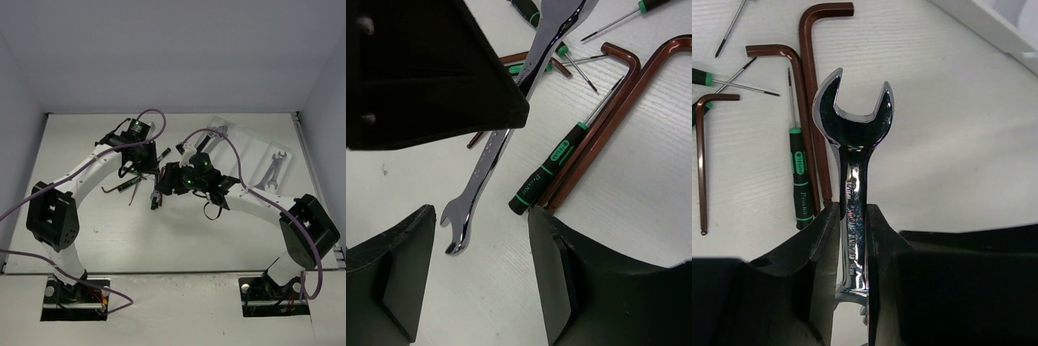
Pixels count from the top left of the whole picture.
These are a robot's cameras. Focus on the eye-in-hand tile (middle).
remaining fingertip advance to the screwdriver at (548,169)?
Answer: 8 cm
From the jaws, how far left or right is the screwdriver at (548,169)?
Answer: Right by 6 cm
